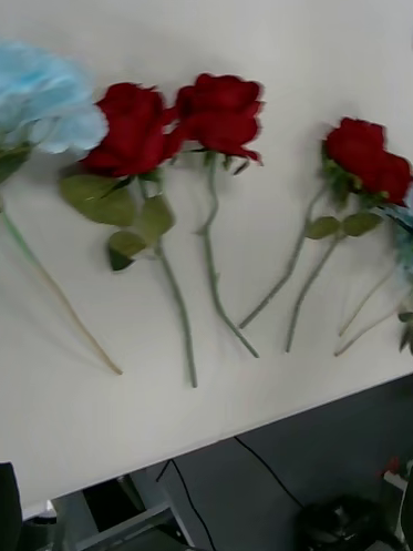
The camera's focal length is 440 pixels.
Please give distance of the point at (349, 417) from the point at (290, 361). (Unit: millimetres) 1901 millimetres.
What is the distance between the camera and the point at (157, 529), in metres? 0.705 metres.
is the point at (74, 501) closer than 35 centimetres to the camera No.
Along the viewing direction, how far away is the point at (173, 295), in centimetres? 44.7 centimetres.
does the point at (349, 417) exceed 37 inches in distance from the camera Yes.
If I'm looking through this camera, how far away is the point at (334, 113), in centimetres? 55.6 centimetres.
